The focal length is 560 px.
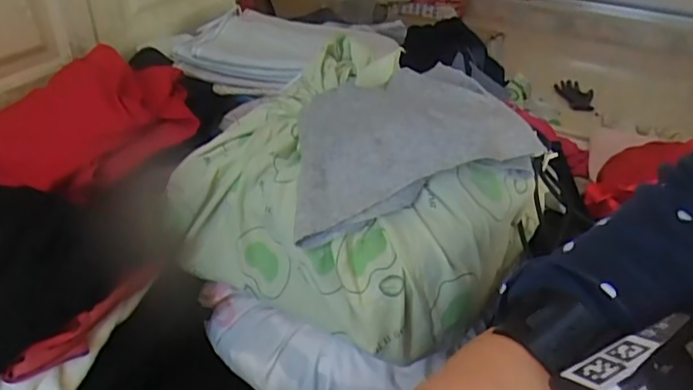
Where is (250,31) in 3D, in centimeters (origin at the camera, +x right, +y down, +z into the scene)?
(-16.7, -28.5, 96.9)

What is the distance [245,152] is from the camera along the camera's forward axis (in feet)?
1.777

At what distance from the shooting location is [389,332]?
427mm

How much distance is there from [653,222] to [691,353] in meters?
0.081

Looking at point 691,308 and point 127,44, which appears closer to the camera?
point 691,308

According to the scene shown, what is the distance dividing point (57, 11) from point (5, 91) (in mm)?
148

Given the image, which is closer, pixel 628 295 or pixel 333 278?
pixel 628 295

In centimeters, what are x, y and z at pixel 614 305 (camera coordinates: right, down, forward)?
(12.2, 5.0, 25.3)

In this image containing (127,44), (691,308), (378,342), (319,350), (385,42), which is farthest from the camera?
(385,42)

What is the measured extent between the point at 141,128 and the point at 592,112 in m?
1.698

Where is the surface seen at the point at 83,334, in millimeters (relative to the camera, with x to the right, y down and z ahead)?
(-227, 121, 480)

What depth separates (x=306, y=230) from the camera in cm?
44.0

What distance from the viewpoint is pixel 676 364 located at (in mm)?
216

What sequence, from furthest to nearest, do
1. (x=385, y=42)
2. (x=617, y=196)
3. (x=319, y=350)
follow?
1. (x=385, y=42)
2. (x=617, y=196)
3. (x=319, y=350)

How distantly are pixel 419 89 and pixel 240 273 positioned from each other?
0.803 ft

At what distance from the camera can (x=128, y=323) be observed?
532 millimetres

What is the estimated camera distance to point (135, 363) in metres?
0.532

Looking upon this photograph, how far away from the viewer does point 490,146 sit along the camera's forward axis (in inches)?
17.28

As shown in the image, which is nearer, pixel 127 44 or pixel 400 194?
pixel 400 194

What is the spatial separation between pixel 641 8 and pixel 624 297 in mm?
2420

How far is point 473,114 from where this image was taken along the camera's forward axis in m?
0.465

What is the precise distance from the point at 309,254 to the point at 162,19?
78.2 centimetres

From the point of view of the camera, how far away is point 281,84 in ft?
2.992
